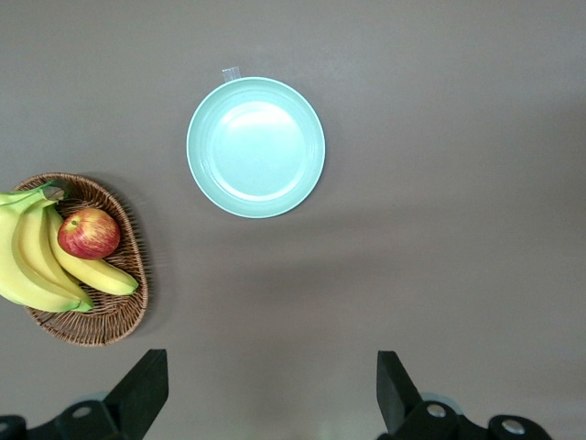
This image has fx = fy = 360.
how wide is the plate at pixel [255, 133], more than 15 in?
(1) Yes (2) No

2

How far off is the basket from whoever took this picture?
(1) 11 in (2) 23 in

2

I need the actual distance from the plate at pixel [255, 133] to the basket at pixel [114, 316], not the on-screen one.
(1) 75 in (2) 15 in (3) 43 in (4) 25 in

2

